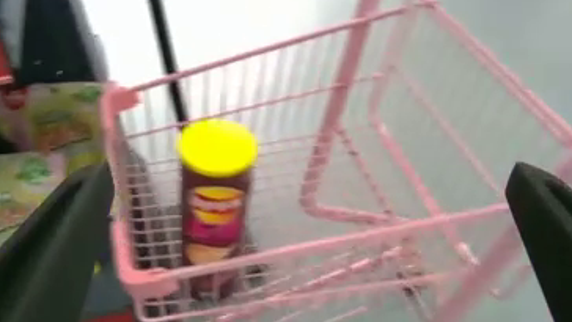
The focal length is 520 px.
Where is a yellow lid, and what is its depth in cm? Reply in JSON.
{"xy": [216, 140], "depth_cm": 46.7}
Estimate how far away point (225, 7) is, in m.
2.21
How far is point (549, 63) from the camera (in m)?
1.99
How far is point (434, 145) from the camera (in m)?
1.69
